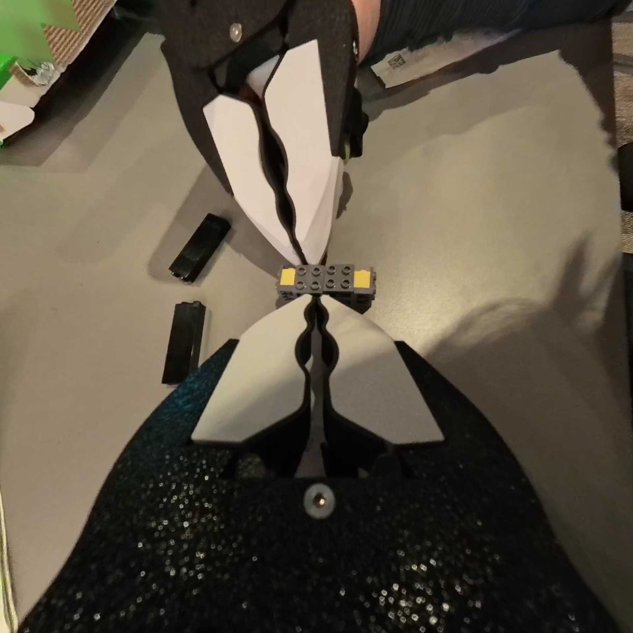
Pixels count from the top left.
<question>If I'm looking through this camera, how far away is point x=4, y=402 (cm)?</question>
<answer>Around 16.6 cm.</answer>
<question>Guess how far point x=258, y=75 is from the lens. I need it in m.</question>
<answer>It's 0.129 m away.</answer>
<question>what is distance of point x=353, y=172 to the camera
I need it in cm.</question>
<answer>It's 19.0 cm away.</answer>
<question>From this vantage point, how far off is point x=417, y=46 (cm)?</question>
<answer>Maybe 20.9 cm.</answer>
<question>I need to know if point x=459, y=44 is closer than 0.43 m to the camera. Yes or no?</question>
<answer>Yes.</answer>
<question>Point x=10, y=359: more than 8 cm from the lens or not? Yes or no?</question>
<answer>Yes.</answer>
